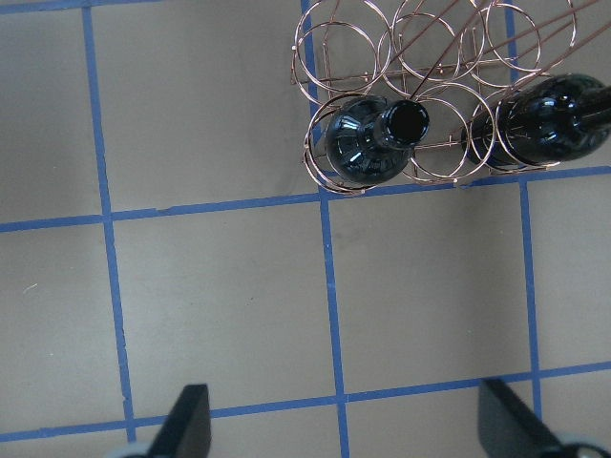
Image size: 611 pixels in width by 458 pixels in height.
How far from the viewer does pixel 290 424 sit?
51.9cm

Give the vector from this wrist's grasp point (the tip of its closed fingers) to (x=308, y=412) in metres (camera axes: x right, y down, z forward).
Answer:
(-0.014, 0.160, 0.360)

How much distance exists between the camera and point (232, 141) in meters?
0.50

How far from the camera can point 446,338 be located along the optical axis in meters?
0.53

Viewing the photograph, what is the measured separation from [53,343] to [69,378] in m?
0.04

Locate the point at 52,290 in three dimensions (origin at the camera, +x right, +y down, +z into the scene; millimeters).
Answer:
(-291, 73, 495)

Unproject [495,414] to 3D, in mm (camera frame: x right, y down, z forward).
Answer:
(55, 56, 131)

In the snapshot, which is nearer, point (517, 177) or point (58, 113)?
point (58, 113)

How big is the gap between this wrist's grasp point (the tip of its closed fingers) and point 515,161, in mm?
340

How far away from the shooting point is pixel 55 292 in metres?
0.49

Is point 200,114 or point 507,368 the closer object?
point 200,114

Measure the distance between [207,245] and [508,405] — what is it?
417mm

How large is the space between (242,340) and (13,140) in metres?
0.34

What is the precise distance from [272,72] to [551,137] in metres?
0.30

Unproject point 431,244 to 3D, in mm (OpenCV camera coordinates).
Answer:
(141, 22, 519)

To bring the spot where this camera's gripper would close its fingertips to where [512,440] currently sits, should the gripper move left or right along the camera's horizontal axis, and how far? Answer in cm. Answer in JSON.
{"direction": "right", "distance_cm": 4.4}

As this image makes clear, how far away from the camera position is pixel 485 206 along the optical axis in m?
0.52

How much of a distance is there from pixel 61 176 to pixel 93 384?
0.780 feet

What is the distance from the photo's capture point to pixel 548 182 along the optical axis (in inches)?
20.63

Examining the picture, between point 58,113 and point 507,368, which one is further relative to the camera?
point 507,368

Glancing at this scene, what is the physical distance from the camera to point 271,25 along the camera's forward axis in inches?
19.55

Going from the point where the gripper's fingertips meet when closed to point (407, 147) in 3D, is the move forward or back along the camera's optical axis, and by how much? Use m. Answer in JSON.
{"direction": "forward", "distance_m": 0.102}

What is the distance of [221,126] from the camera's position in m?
0.50

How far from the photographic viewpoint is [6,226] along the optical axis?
48.9 centimetres

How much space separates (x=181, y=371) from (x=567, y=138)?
454 millimetres
